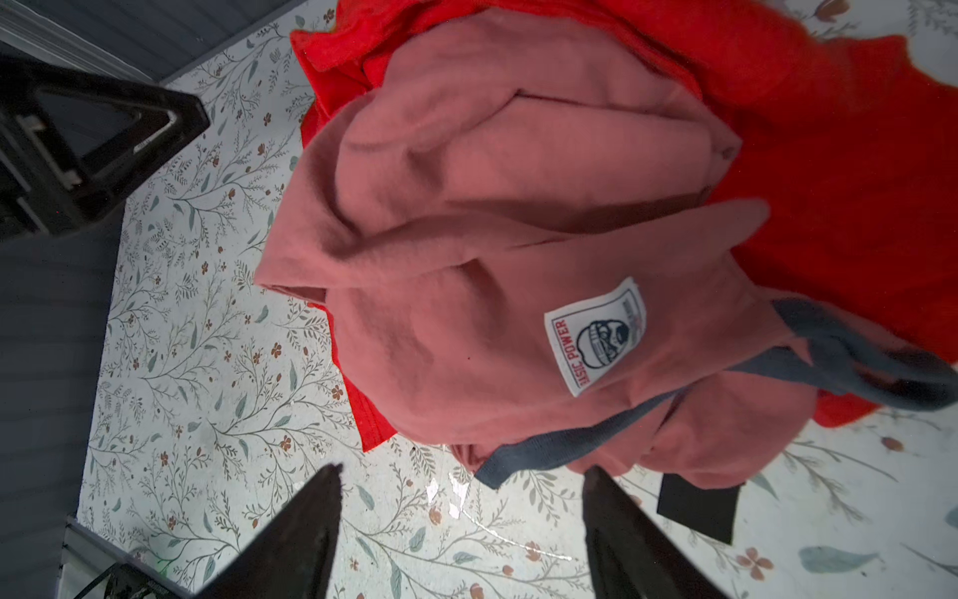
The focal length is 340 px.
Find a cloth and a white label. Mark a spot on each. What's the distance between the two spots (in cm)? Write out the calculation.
Cloth: at (467, 213), depth ≈ 15.6 cm
White label: at (594, 329), depth ≈ 13.7 cm
Gap across the image ≈ 7.1 cm
Depth gap = 15.6 − 13.7 = 1.9 cm
Distance = √(gap across the image² + depth gap²) = √(7.1² + 1.9²) = 7.3 cm
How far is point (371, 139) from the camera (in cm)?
14.8
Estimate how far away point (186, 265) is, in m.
0.49
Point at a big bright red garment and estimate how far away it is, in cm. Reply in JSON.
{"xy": [846, 126], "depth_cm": 17.3}
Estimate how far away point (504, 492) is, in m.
0.25
